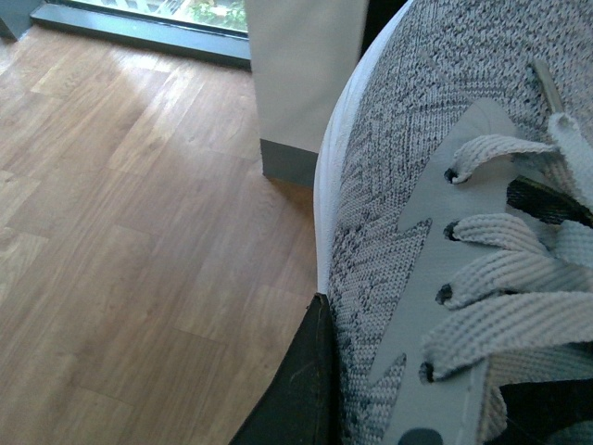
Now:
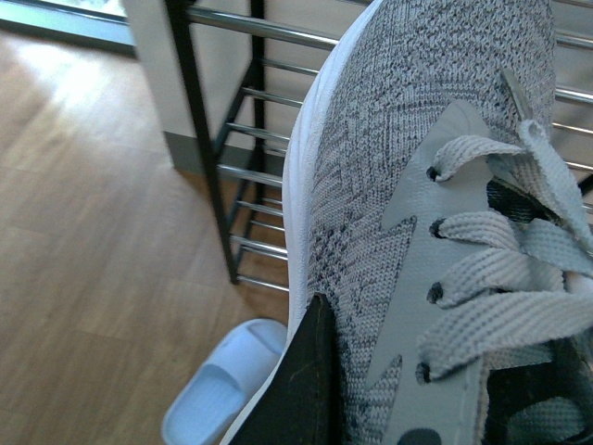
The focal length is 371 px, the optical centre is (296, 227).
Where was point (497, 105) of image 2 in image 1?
moved
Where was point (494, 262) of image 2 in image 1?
moved
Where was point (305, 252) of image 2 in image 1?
moved
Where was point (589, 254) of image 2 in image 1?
out of view
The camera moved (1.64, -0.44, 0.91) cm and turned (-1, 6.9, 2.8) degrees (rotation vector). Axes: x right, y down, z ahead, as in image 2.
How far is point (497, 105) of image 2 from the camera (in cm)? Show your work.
In image 1: it moved, so can't triangulate
Depth ≈ 9.2 cm
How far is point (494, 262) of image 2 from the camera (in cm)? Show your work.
In image 1: it moved, so can't triangulate
Depth ≈ 6.6 cm
